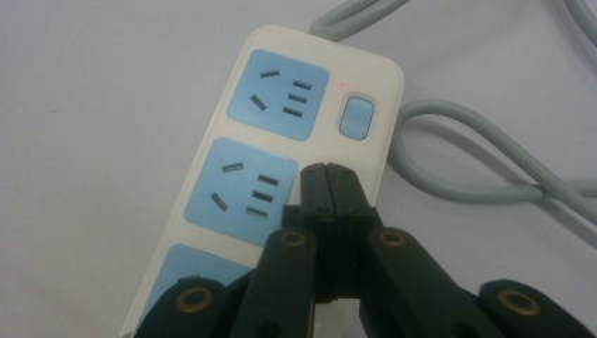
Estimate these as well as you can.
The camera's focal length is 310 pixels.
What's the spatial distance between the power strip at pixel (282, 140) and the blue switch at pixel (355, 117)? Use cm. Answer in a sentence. As the crow flies, the power strip at pixel (282, 140) to the blue switch at pixel (355, 117) is 3.1cm.
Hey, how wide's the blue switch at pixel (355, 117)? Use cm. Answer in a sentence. Edge to edge, the blue switch at pixel (355, 117) spans 1.1cm.
